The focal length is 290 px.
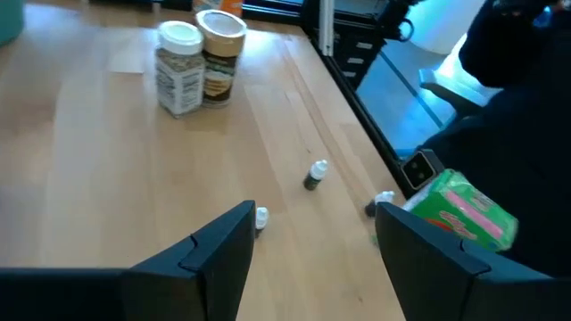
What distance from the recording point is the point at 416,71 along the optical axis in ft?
8.760

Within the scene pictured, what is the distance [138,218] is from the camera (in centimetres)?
28.4

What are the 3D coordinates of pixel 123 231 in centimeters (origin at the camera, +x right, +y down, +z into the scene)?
(-15.6, 6.5, 27.2)

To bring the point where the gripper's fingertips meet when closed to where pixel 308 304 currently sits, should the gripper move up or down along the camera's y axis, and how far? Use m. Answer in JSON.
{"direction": "down", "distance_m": 0.121}

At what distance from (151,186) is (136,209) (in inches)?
1.14

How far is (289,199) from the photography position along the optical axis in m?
0.354

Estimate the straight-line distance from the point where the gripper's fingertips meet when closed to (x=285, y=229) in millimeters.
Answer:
225

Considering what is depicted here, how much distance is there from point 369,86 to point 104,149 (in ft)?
7.080

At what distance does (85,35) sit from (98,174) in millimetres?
252

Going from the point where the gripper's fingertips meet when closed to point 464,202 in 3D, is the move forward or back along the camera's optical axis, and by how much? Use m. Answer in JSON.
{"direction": "forward", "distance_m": 0.152}

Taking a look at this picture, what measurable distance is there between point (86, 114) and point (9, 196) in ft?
0.387

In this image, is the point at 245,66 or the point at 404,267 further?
the point at 245,66

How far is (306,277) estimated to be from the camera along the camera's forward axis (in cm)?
30.0

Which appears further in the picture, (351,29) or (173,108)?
(351,29)

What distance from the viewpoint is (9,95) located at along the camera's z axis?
0.320 metres

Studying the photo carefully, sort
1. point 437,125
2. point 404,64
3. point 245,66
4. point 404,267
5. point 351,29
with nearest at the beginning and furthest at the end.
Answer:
1. point 404,267
2. point 245,66
3. point 351,29
4. point 437,125
5. point 404,64

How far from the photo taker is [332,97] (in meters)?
0.516

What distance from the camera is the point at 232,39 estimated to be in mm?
330

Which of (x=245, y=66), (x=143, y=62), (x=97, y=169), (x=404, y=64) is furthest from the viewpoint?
(x=404, y=64)

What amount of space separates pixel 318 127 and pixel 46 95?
0.351 metres

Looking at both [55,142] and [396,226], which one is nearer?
[396,226]

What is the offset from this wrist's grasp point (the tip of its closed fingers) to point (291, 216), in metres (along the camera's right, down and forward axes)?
(-0.006, 0.043, 0.231)

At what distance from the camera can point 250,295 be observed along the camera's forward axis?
0.272 meters

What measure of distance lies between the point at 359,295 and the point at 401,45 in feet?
10.405

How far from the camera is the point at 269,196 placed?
34.7 cm

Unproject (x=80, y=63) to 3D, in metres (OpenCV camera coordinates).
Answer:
(-0.277, -0.133, 0.382)

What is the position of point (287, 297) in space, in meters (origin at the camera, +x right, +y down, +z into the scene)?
(0.000, 0.132, 0.282)
